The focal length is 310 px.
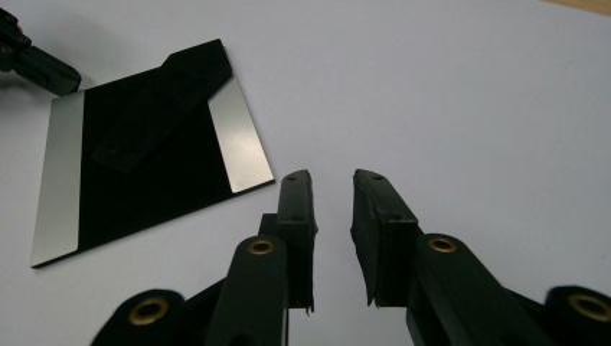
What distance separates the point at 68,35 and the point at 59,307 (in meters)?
0.294

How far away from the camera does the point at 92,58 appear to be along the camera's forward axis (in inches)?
12.09

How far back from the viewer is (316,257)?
0.600ft

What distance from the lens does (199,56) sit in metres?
0.280

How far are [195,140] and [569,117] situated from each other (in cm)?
27.0

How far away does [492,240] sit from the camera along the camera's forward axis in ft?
0.588

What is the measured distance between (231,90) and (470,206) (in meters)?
0.200

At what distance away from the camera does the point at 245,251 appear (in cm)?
6.9

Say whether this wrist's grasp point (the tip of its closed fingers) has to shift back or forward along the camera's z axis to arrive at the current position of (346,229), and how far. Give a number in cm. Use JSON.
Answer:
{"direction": "forward", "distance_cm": 7.7}

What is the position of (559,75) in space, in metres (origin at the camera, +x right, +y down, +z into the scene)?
(0.197, -0.075, 0.241)

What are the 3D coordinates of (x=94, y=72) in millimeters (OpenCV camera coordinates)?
(-199, -94, 294)

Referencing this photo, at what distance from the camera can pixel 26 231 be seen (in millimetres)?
210

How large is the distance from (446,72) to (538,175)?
0.342ft

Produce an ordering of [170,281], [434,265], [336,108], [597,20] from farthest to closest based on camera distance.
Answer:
1. [597,20]
2. [336,108]
3. [170,281]
4. [434,265]

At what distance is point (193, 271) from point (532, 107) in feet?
0.846

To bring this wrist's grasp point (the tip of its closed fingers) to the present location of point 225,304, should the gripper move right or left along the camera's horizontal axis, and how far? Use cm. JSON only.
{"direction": "left", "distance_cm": 2.3}

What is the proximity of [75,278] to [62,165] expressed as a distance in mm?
97

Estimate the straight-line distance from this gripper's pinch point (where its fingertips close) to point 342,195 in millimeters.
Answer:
92

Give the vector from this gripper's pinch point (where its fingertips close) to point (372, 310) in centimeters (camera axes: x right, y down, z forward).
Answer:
(2.7, 6.6, 5.3)

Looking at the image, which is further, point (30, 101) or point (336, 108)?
point (30, 101)

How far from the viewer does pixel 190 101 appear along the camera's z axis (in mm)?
255

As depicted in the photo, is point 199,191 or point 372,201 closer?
point 372,201

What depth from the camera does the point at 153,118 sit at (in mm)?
249

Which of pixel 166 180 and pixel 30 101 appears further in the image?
pixel 30 101

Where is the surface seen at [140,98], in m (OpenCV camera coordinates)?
(-0.138, -0.062, 0.262)

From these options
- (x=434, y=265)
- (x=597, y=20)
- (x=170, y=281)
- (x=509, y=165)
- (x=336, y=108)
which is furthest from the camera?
(x=597, y=20)

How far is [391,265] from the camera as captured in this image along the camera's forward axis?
0.075 metres
